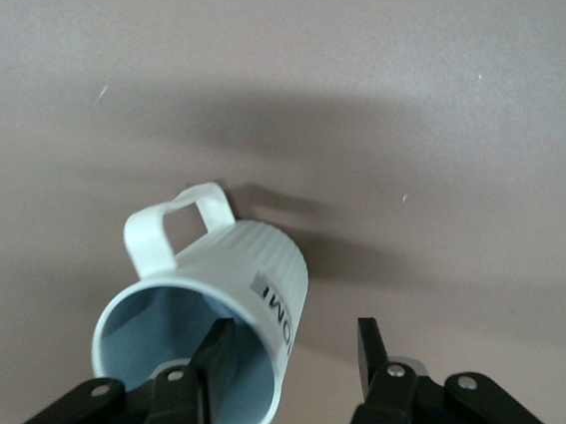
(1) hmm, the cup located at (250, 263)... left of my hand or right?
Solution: left
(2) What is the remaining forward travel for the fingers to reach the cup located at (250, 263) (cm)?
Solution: 1.4cm
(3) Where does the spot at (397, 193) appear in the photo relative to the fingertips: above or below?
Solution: above
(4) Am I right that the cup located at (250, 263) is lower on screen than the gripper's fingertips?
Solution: no
